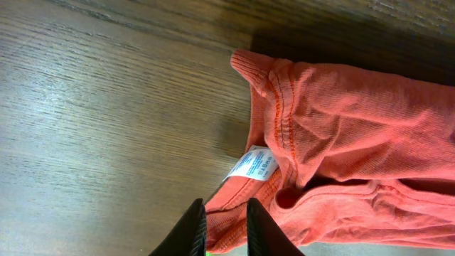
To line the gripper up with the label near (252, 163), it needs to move 1.5 cm to the right.
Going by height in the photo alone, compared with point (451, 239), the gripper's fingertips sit higher.
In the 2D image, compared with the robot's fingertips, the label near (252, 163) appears higher.
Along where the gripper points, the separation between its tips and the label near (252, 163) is 4.5 cm.
